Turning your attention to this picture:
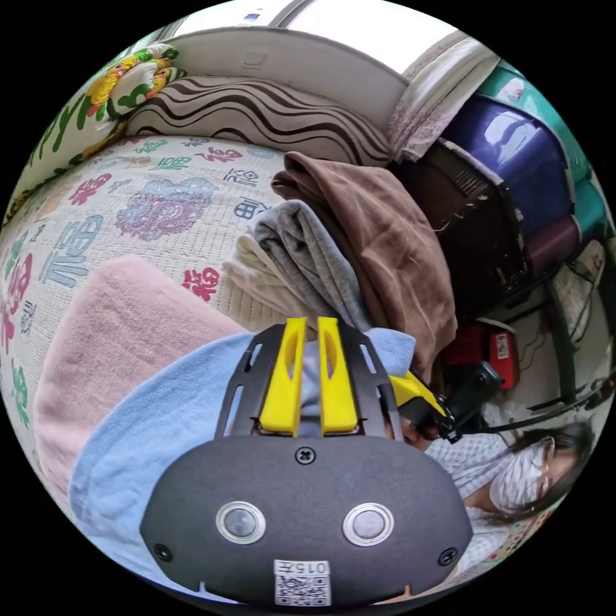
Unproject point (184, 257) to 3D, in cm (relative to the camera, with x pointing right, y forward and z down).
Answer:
(-17.5, 20.9, -7.9)

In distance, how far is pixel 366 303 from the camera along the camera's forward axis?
198mm

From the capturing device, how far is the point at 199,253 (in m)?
0.220

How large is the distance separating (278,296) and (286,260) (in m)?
0.051

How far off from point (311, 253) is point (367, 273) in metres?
0.065

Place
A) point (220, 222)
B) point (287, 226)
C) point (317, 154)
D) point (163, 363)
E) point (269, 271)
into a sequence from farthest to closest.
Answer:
1. point (317, 154)
2. point (220, 222)
3. point (269, 271)
4. point (287, 226)
5. point (163, 363)

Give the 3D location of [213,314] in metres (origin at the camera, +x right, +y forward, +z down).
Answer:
(-0.077, 0.132, 0.000)

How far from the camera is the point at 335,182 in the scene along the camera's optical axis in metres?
0.162

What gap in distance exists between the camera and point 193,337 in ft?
0.371

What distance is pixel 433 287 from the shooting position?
0.787 feet

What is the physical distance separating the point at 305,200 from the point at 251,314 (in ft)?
0.509

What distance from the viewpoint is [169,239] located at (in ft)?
0.676

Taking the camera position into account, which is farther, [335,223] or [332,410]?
[335,223]

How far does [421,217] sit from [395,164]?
52.7 centimetres

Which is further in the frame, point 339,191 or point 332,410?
point 339,191

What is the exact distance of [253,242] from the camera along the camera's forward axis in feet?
0.619

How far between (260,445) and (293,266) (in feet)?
0.591

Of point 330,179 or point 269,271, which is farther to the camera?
point 269,271

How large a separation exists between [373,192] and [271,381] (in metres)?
0.284

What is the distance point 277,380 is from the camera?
0.254 feet

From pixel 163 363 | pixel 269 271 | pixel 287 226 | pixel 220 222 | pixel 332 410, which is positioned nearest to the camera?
pixel 332 410

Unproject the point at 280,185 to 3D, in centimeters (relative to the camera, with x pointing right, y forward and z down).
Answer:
(-3.8, 19.7, -16.6)

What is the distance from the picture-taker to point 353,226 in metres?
0.174
